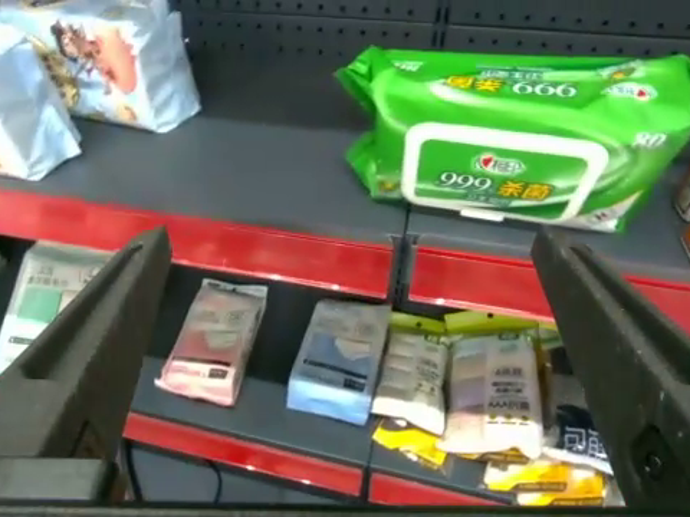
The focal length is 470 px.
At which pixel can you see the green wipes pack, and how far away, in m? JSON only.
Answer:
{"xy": [531, 129], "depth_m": 0.285}

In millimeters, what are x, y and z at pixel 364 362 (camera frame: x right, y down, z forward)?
(24, 151, 690)

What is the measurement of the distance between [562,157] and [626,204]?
0.07 meters

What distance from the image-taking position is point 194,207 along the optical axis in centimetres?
36.4

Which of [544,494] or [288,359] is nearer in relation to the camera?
[544,494]

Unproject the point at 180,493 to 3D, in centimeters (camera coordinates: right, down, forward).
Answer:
(-32.9, 46.7, 91.8)

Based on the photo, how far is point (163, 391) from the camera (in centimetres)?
69.3

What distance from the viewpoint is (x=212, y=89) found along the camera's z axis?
50.4 centimetres

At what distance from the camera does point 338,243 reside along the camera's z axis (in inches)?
13.54

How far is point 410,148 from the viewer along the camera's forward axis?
30.7 cm

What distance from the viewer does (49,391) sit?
2.96 inches

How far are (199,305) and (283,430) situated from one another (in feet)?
0.80

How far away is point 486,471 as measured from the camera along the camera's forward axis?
2.035 ft

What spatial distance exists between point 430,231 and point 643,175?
0.13 metres

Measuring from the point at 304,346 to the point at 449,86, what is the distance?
1.613 ft

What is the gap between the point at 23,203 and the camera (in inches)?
15.25

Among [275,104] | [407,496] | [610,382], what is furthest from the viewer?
[407,496]

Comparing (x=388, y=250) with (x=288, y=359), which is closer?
(x=388, y=250)
